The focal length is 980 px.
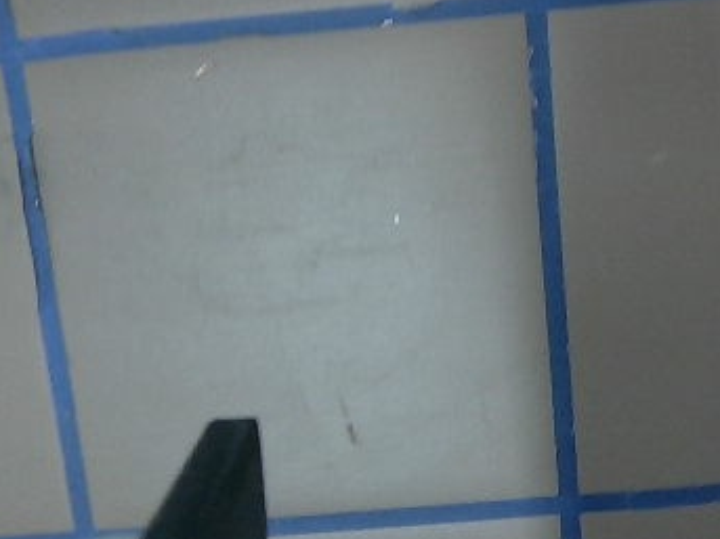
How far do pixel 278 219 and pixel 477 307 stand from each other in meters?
0.102

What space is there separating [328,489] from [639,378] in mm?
161

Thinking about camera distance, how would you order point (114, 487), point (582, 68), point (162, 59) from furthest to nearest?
1. point (114, 487)
2. point (162, 59)
3. point (582, 68)

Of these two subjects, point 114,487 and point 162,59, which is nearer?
point 162,59

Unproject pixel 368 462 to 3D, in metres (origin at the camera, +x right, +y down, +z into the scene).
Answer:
(0.005, 0.093, 0.488)

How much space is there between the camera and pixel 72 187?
0.475 meters

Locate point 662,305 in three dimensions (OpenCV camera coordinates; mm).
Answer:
(140, 17, 447)

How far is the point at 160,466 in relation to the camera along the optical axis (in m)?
0.505

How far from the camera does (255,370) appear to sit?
48.5cm

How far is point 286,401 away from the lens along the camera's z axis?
48.6 centimetres

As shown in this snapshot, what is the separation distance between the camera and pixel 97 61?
45.8 cm

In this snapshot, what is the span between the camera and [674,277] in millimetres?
443

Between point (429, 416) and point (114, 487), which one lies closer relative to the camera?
point (429, 416)

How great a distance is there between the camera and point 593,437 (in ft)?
1.537

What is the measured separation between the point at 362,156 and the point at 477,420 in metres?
0.138

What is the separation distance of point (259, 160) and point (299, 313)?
0.245 feet

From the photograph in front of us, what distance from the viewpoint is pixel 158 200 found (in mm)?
470

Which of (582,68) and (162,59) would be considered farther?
(162,59)

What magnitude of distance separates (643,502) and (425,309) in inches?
5.62

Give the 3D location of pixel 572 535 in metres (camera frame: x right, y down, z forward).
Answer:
(0.104, 0.131, 0.483)

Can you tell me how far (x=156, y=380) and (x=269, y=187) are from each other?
0.111 meters

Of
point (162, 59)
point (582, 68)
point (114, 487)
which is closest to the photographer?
point (582, 68)

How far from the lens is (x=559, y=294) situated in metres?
0.453
